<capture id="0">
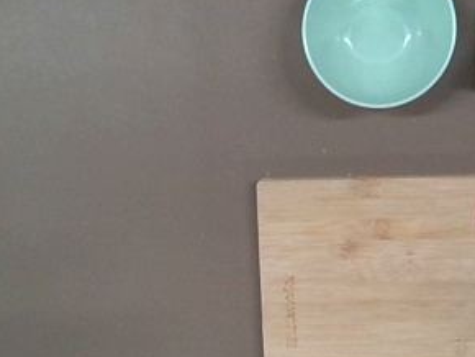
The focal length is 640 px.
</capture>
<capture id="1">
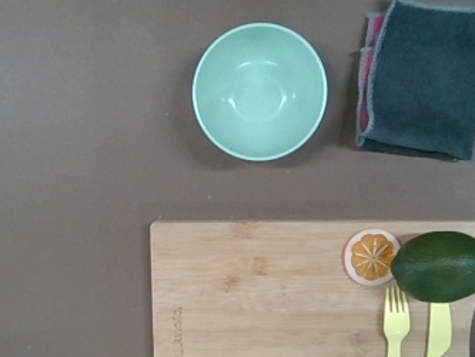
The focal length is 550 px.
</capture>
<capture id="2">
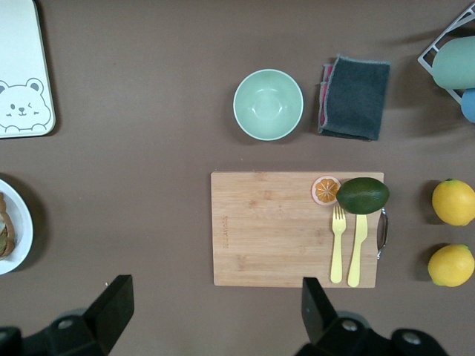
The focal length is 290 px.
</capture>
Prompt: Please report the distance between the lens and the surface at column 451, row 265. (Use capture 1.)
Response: 49.4cm

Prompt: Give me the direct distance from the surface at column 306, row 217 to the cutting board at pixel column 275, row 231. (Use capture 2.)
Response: 6.8cm

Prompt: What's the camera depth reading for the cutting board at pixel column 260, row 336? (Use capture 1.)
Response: 56.1cm

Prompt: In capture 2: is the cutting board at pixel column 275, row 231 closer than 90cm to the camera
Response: Yes

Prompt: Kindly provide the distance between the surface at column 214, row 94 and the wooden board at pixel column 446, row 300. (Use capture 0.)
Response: 27.7cm

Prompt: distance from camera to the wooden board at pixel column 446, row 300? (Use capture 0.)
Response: 54.3cm

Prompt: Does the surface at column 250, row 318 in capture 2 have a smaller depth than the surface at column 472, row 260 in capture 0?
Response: No

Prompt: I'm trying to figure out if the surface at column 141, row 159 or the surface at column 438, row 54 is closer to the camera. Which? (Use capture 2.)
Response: The surface at column 438, row 54

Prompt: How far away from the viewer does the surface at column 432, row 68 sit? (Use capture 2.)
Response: 46.9cm

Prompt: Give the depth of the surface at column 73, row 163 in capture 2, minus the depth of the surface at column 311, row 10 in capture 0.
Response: 8.3cm

